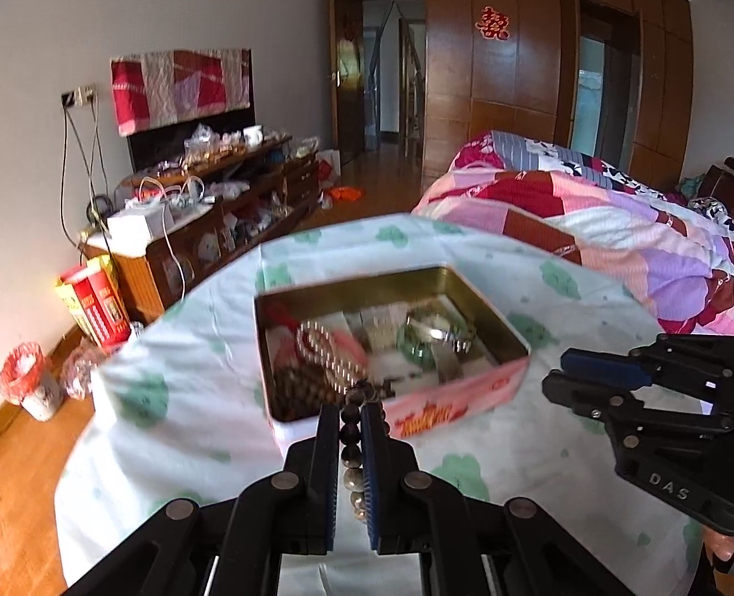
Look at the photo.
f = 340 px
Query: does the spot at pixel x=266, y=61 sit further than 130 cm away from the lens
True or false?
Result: True.
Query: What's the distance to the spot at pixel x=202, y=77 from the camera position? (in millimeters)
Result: Approx. 1265 mm.
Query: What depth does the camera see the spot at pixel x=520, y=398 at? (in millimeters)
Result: Approx. 257 mm.
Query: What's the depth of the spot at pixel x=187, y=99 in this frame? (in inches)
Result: Approx. 48.4 in.
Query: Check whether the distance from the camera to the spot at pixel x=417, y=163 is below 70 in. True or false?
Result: False.
